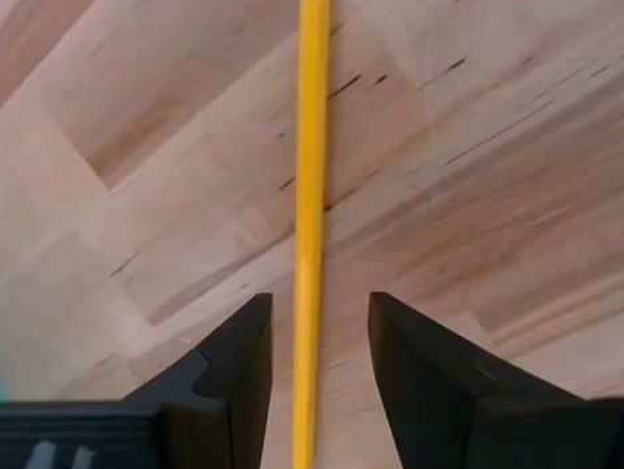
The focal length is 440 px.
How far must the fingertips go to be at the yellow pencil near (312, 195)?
approx. 36 mm

